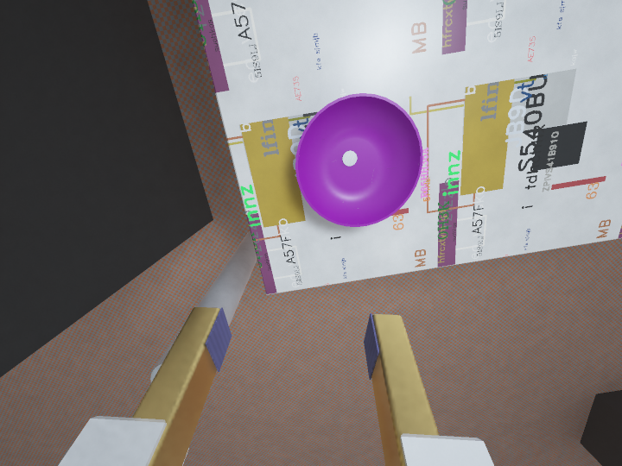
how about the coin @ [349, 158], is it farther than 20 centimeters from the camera Yes.
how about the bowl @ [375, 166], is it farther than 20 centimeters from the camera Yes.
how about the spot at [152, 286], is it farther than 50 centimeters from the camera Yes.
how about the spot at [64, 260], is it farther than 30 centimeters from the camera Yes.
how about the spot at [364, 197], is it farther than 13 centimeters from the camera Yes.
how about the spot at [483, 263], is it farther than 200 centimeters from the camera No.
